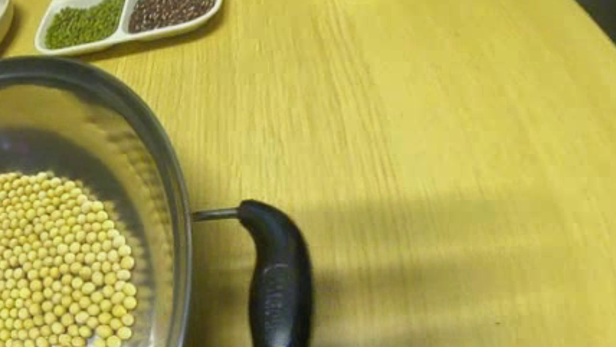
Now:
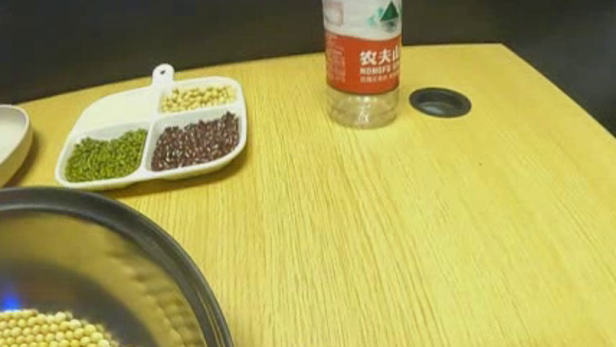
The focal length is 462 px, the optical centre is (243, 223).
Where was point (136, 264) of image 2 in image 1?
[109, 125]
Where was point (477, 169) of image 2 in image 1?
[453, 38]
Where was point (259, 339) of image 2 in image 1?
[226, 186]
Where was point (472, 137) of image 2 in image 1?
[452, 9]
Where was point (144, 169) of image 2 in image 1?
[121, 32]
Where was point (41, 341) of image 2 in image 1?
[25, 202]
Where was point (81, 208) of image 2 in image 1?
[58, 74]
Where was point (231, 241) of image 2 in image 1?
[203, 96]
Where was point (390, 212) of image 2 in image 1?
[360, 73]
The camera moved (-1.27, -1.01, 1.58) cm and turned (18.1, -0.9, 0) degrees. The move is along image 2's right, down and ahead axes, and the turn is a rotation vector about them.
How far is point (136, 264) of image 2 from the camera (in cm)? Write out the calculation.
Match in image 1: (109, 125)
Lens distortion: too large to triangulate
Estimated depth ≈ 20.5 cm
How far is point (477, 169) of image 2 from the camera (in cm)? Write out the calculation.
Match in image 1: (453, 38)
Lens distortion: too large to triangulate
Estimated depth ≈ 29.7 cm
